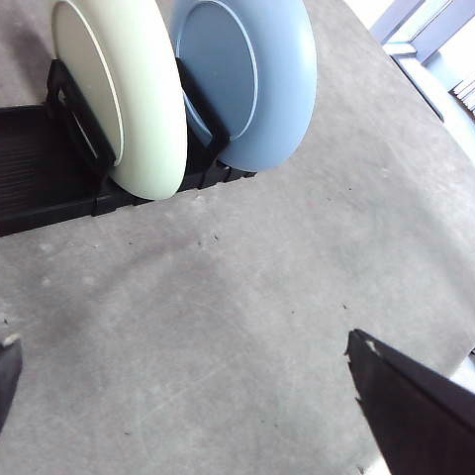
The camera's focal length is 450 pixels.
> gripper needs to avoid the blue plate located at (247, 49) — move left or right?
left
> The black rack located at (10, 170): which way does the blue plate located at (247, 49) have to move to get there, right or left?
left
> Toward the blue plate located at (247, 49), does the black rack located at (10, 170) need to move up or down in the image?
up
